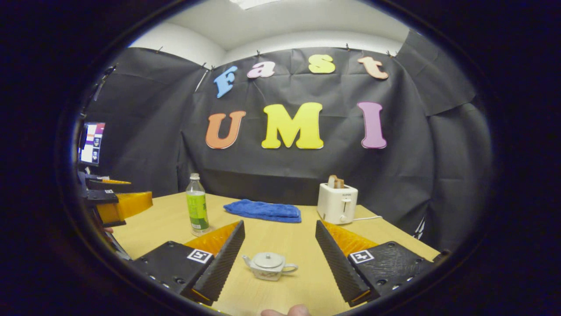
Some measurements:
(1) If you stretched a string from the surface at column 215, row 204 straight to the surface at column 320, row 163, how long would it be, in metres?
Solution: 0.623 m.
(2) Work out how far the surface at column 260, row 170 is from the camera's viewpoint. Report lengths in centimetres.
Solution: 80.6 cm.
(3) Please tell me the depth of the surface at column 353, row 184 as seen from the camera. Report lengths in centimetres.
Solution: 69.2 cm.
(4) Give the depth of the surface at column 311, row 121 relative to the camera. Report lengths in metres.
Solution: 0.758 m.
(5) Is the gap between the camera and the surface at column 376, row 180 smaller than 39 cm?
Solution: No.
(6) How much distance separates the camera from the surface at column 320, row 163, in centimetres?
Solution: 73.0 cm.
